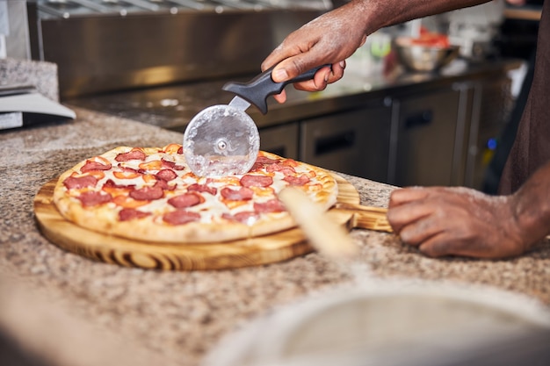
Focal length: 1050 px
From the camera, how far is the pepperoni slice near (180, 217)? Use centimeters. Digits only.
113.1
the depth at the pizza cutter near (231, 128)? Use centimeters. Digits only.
129.1
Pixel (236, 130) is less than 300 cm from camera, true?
yes
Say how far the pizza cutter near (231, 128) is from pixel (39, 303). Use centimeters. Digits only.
37.9
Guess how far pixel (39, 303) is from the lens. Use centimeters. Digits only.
100.8
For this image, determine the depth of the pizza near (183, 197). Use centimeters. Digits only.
118.2
